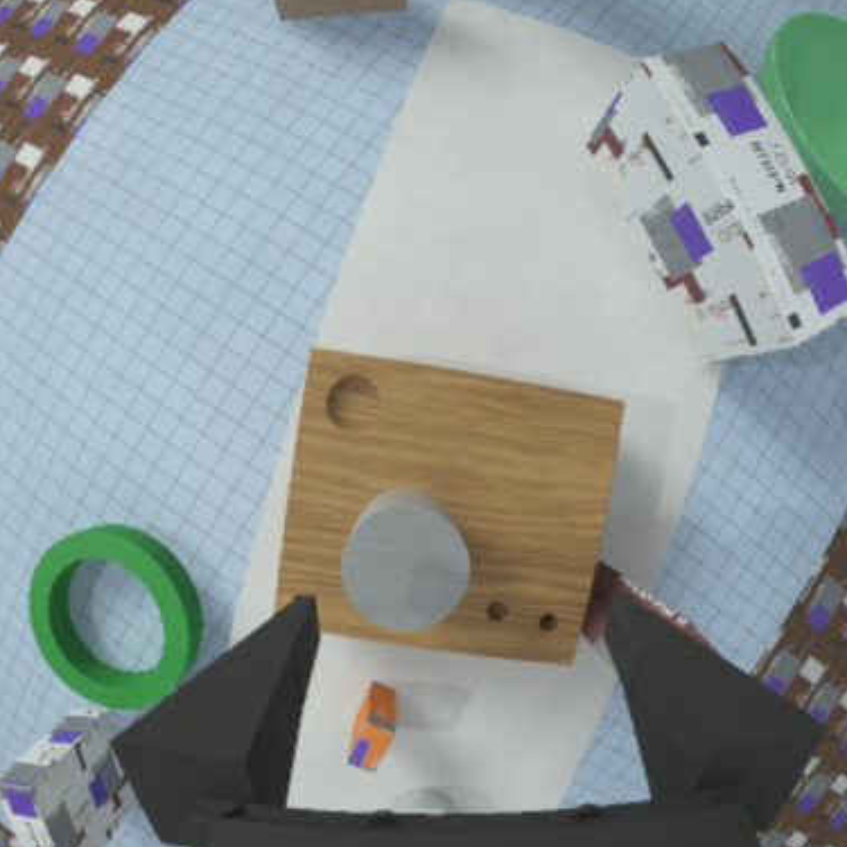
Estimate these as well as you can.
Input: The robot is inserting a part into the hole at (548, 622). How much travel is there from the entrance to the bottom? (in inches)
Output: Approx. 0.6 inches.
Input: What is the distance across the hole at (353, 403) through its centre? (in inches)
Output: Approx. 0.9 inches.
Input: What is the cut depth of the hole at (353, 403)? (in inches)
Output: Approx. 0.2 inches.
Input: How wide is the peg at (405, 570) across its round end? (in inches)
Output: Approx. 1.7 inches.
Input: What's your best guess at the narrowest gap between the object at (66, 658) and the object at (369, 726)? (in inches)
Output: Approx. 3.8 inches.
